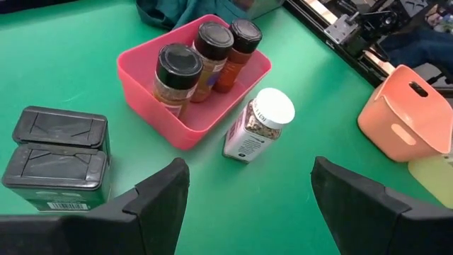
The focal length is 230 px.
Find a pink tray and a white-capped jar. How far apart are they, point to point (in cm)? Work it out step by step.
Pink tray: at (182, 132), depth ≈ 24.6 cm
White-capped jar: at (267, 113), depth ≈ 23.0 cm
Offset in the image plane ≈ 9.0 cm
Depth offset = 24.6 − 23.0 = 1.6 cm
Straight-line distance = √(offset in the image plane² + depth offset²) = √(9.0² + 1.6²) = 9.1 cm
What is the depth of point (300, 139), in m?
0.385
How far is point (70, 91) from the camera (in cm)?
27.7
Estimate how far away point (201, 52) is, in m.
0.264
